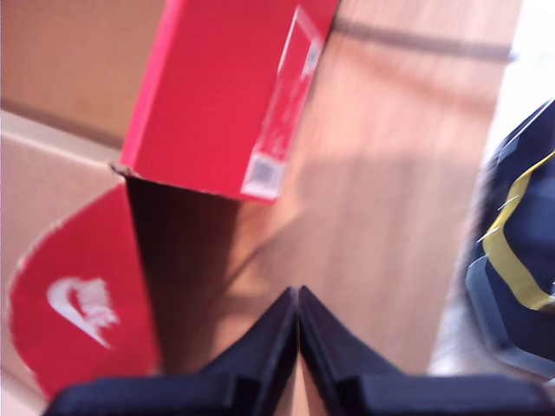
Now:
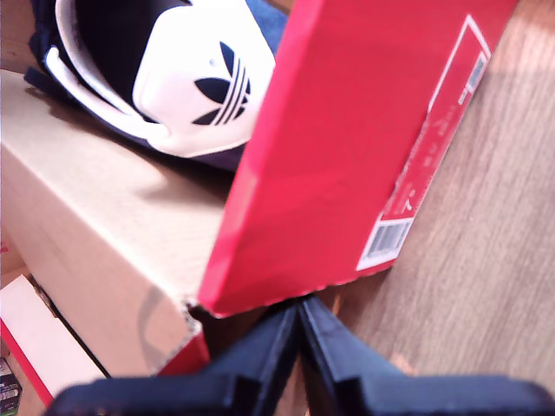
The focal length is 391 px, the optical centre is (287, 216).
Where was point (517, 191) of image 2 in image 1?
[339, 158]
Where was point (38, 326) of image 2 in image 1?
out of view
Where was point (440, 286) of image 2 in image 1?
[297, 234]
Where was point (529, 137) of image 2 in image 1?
[343, 122]
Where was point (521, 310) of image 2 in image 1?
[349, 240]
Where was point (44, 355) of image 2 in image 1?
out of view
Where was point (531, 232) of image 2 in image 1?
[350, 185]
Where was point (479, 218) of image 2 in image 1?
[318, 181]
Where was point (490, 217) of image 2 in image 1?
[325, 179]
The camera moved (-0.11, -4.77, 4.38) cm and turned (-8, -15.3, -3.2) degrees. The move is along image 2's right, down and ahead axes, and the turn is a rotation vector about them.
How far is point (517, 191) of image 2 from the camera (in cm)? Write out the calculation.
Same point in image 1: (339, 158)
Lens distortion: small
Without the rotation = (339, 158) rotated by (8, 15.3, 3.2) degrees = (461, 100)
Shift in y = 100 - 191 = -91 px
Pixels from centre = 100 - 216 = -116 px
Depth = (focal length × move down - pixels from centre × move ahead) / shift = (391 × (-4.77) - (-116) × 4.38) / (-91) = (-1865.07 - (-508.08)) / (-91) = -1356.99 / (-91) = 14.9 cm
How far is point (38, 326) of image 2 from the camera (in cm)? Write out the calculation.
Same point in image 1: out of view, so can't triangulate
Estimated depth ≈ 32.1 cm
